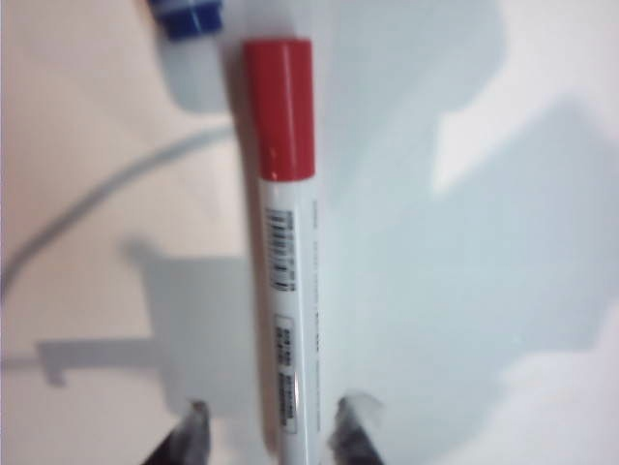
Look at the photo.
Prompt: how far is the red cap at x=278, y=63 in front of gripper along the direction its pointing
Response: Roughly 3.7 centimeters ahead of the tips.

